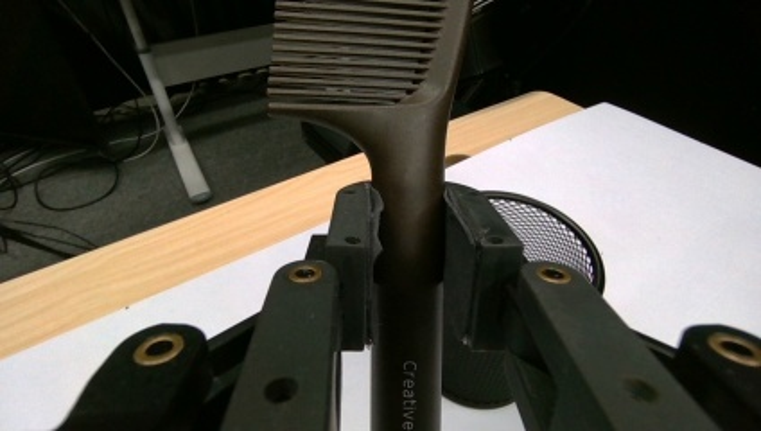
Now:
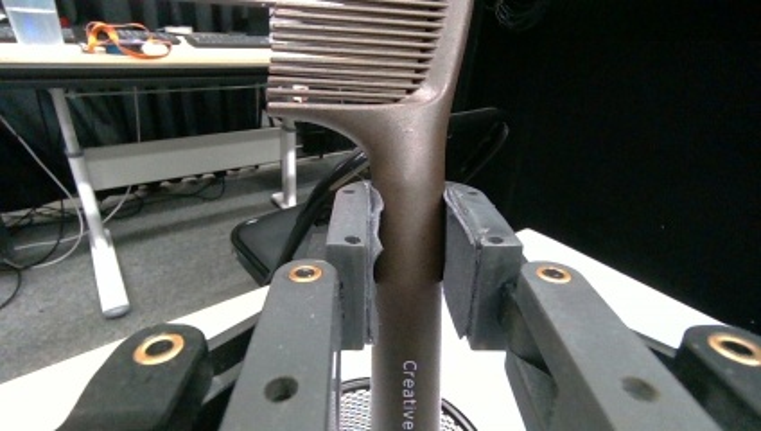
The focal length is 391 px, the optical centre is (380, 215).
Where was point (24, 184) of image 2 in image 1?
[102, 83]
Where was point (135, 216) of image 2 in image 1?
[200, 113]
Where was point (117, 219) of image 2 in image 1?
[185, 117]
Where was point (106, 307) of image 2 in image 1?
[192, 194]
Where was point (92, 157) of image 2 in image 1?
[158, 52]
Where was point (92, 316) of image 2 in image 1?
[181, 202]
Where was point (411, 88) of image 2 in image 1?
moved
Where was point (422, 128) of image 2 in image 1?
moved
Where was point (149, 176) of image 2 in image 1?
[209, 72]
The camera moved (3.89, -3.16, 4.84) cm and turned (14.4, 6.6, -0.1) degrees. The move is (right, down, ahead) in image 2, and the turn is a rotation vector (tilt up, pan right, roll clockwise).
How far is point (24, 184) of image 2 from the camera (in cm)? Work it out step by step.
Match in image 1: (102, 83)
Lens distortion: small
With the camera's turn undone = (102, 83) rotated by (-14.4, -6.6, 0.1) degrees = (46, 178)
Disparity in x = 46 - 24 = 22 px
Pixels from centre = 46 - 380 = -334 px
Depth = (focal length × move right - pixels from centre × move ahead) / disparity = (391 × 3.89 - (-334) × 4.84) / 22 = (1520.99 - (-1616.56)) / 22 = 3137.55 / 22 = 142.6 cm
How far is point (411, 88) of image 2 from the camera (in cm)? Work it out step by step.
Match in image 1: it moved, so can't triangulate
Depth ≈ 9.8 cm
